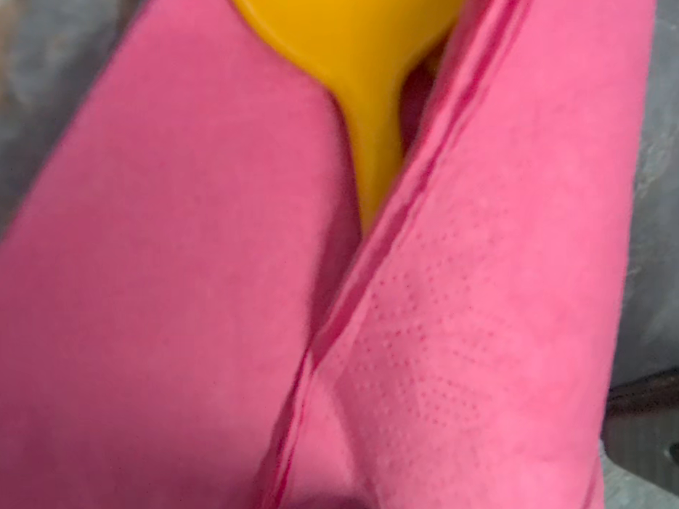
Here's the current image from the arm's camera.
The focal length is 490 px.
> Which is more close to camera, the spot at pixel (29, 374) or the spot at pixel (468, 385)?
The spot at pixel (29, 374), it seems.
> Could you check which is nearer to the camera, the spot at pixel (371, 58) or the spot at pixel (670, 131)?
The spot at pixel (371, 58) is the nearer one.
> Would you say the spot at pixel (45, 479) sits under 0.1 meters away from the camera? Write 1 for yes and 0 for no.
1
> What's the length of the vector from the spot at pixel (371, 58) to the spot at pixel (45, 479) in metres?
Approximately 0.067 meters.
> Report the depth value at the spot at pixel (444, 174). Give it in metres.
Depth: 0.069 meters.
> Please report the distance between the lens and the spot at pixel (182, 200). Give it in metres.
Somewhere near 0.064 meters.
